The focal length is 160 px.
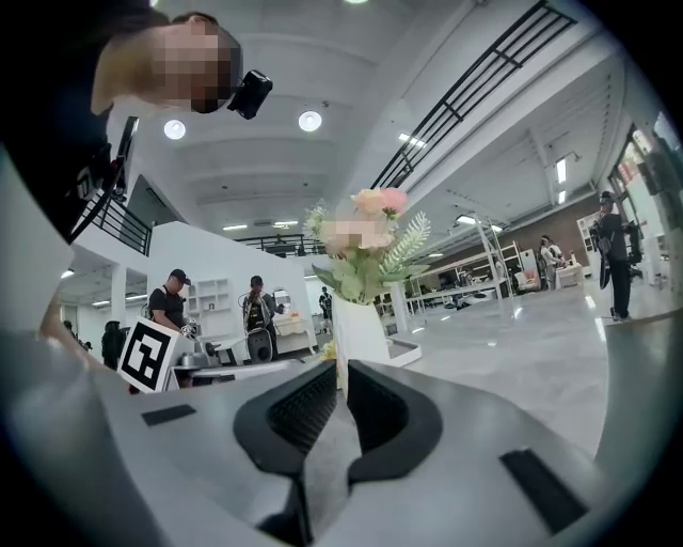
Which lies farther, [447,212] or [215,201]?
[215,201]

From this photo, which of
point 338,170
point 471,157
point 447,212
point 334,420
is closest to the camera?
point 334,420

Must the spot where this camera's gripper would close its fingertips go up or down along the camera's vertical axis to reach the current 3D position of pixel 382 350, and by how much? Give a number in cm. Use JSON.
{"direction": "down", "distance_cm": 3.7}

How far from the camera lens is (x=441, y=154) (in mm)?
1717

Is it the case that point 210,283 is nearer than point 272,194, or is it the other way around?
point 210,283

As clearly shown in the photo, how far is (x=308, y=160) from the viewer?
4813mm

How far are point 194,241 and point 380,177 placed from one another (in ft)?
15.33

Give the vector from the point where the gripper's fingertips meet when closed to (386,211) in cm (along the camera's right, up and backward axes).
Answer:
(6.3, 13.8, -7.8)

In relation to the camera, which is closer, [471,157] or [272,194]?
[471,157]

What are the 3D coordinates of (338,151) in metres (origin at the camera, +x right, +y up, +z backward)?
(-0.070, 4.277, -4.523)

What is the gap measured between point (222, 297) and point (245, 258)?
102.4 centimetres

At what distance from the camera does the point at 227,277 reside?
10.188 feet

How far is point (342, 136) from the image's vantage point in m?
4.06

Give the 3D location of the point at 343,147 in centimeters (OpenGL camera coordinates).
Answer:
(6.9, 421.2, -430.4)

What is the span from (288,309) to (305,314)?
0.40 m

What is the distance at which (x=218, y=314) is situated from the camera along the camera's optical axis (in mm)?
2879

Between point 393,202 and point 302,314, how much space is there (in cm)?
359.9

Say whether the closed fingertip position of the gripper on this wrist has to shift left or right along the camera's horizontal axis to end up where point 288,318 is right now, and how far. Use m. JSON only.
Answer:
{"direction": "left", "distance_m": 1.111}

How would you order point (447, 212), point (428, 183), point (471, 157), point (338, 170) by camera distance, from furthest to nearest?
point (338, 170), point (447, 212), point (428, 183), point (471, 157)

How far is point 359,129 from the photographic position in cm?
348.9

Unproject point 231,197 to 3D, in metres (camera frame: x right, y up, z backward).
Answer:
(-4.490, 3.396, -5.429)

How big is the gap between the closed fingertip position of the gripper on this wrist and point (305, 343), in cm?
352.5

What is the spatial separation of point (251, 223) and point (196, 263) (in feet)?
17.07

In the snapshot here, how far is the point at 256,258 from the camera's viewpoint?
3486 mm

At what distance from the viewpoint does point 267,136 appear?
3599 millimetres

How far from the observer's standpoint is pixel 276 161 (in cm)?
457.1
